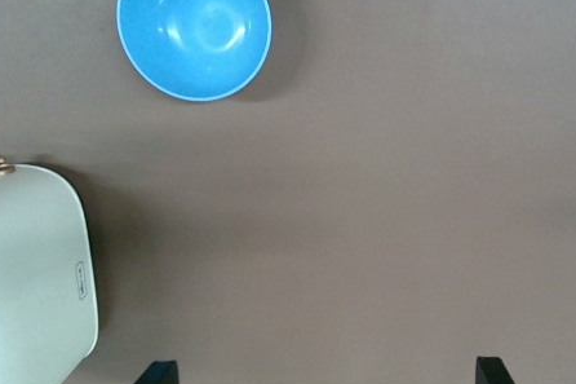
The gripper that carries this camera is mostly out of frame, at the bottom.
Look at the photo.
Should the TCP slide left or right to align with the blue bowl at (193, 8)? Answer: My answer: left.
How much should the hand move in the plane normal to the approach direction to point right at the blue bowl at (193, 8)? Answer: Move 152 mm to the left and 197 mm up.
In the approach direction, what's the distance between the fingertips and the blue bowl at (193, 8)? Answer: It's 333 mm.
